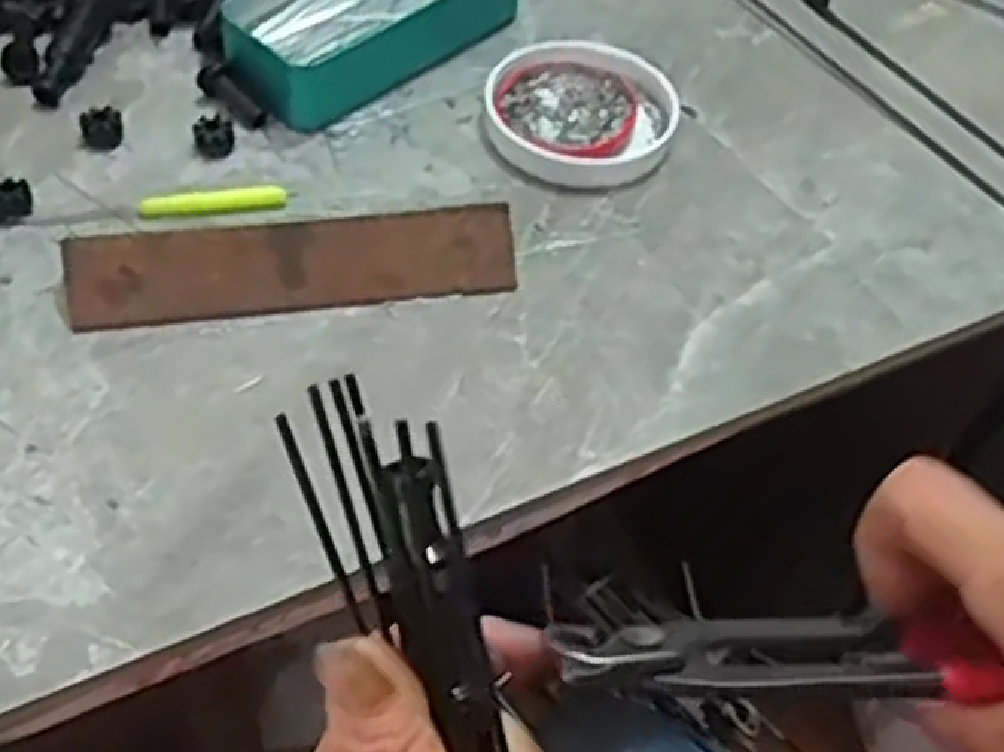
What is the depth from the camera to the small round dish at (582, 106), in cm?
55.5
